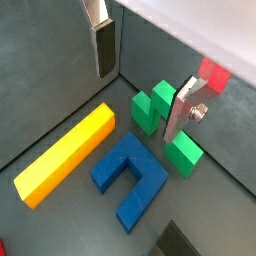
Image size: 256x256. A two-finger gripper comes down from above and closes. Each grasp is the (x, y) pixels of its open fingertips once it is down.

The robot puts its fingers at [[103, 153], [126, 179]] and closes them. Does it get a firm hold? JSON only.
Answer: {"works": true}

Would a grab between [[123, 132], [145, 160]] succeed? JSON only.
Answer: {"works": false, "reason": "finger_hits_object"}

